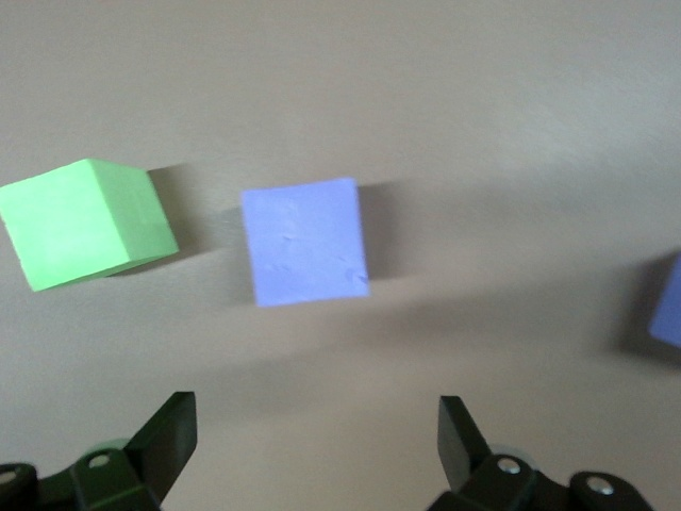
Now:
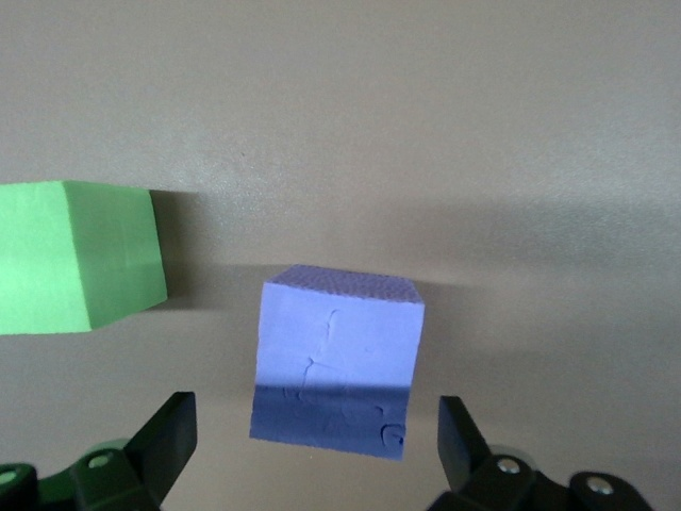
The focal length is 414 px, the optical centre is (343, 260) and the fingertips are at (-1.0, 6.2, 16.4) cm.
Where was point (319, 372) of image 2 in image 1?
[294, 244]
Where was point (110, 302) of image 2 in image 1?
[138, 245]
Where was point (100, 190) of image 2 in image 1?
[113, 166]
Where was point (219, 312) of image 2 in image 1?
[217, 250]
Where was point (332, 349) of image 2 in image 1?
[299, 226]
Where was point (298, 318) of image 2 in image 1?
[270, 210]
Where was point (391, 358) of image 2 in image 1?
[340, 221]
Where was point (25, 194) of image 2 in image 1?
[62, 174]
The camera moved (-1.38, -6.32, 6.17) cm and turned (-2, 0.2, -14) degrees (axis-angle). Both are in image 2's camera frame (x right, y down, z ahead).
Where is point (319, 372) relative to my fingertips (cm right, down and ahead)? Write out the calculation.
Match in image 1: (294, 244)
Lens distortion: small
With the camera's turn undone = (294, 244) rotated by (2, -0.2, 14) degrees = (300, 218)
Parallax in y = 218 - 372 = -154 px
Pixels from centre = 218 - 260 = -42 px
Depth = (focal length * move down - pixels from centre * move ahead) / parallax = (414 * (-6.32) - (-42) * 6.17) / (-154) = (-2616.48 - (-259.14)) / (-154) = -2357.34 / (-154) = 15.3 cm
Right of the camera = (x - centre x) * depth / focal length = (319 - 343) * 15.3 / 414 = -0.9 cm
Down from the camera = (y - centre y) * depth / focal length = (372 - 260) * 15.3 / 414 = 4.1 cm
From the fingertips = (right, down, depth) - fingertips = (-0.9, 4.1, 15.3) - (-1.0, 6.2, 16.4) = (0.1, -2.1, -1.1) cm
Between the fingers? no
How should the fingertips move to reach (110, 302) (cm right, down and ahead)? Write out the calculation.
Match in image 1: (138, 245)
Lens distortion: small
With the camera's turn undone = (138, 245) rotated by (2, -0.2, 14) degrees = (147, 181)
Parallax in y = 181 - 302 = -121 px
Pixels from centre = 181 - 260 = -79 px
Depth = (focal length * move down - pixels from centre * move ahead) / parallax = (414 * (-6.32) - (-79) * 6.17) / (-121) = (-2616.48 - (-487.43)) / (-121) = -2129.05 / (-121) = 17.6 cm
Right of the camera = (x - centre x) * depth / focal length = (110 - 343) * 17.6 / 414 = -9.9 cm
Down from the camera = (y - centre y) * depth / focal length = (302 - 260) * 17.6 / 414 = 1.8 cm
From the fingertips = (right, down, depth) - fingertips = (-9.9, 1.8, 17.6) - (-1.0, 6.2, 16.4) = (-8.9, -4.4, 1.2) cm
Between the fingers? no
